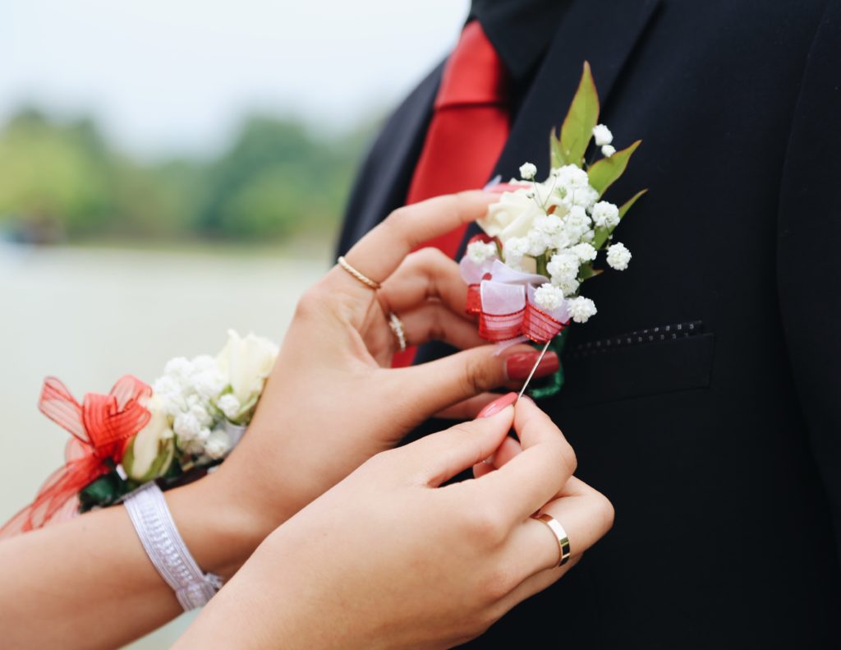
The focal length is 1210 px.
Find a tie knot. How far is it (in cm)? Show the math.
Location: (473, 71)
Edge pixels: (465, 103), (481, 25)
Apparent size = √((481 − 465)² + (103 − 25)²) = 80 px
Real size ≈ 3.6 cm
Depth = focal length × real size ÷ apparent size = 1210 × 3.6 ÷ 80 = 54.5 cm
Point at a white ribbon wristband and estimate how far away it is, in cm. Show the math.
Location: (168, 547)
Edge pixels: (135, 491), (204, 605)
Apparent size = √((204 − 135)² + (605 − 491)²) = 133 px
Real size ≈ 5.1 cm
Depth = focal length × real size ÷ apparent size = 1210 × 5.1 ÷ 133 = 46.4 cm
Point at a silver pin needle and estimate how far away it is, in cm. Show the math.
Location: (534, 369)
Edge pixels: (517, 400), (550, 338)
Apparent size = √((550 − 517)² + (400 − 338)²) = 70 px
Real size ≈ 2.5 cm
Depth = focal length × real size ÷ apparent size = 1210 × 2.5 ÷ 70 = 43.2 cm
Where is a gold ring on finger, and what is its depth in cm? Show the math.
Location: (558, 537)
Edge pixels: (545, 513), (568, 560)
Apparent size = √((568 − 545)² + (560 − 513)²) = 52 px
Real size ≈ 1.7 cm
Depth = focal length × real size ÷ apparent size = 1210 × 1.7 ÷ 52 = 39.6 cm
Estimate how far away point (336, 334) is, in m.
0.456
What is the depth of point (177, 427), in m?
0.474
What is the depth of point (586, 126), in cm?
43.6
